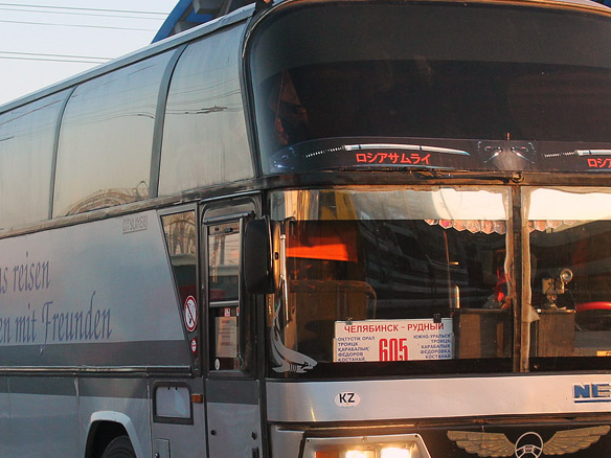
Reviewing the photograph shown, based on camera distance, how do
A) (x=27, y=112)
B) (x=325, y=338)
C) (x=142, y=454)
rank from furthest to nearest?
1. (x=27, y=112)
2. (x=142, y=454)
3. (x=325, y=338)

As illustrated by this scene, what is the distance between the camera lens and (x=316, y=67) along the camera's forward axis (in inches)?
291

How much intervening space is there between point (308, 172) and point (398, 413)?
4.07 feet

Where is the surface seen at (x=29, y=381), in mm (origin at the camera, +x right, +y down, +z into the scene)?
(-1961, 1083, 10384)

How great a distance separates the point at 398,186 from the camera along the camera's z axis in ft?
23.4

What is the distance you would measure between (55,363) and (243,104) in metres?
3.12

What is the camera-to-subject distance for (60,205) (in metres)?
10.0

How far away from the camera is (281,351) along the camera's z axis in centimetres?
704

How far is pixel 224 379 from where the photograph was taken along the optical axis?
7.62 m

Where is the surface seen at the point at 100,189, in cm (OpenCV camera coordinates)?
(-132, -25, 945)

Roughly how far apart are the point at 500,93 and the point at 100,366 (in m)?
3.26

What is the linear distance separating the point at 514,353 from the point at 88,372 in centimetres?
329

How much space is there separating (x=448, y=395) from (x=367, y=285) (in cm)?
67

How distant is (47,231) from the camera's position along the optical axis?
1016cm

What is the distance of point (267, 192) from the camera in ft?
23.5

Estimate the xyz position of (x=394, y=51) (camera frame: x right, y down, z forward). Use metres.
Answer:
(0.46, -0.91, 7.52)

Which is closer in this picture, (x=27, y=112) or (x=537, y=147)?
(x=537, y=147)

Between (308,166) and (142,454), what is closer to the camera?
(308,166)

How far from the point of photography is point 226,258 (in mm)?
7707

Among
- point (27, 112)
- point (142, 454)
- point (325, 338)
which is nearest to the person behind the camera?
point (325, 338)

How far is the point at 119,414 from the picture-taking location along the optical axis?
29.5 feet

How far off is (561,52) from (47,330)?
4220 mm
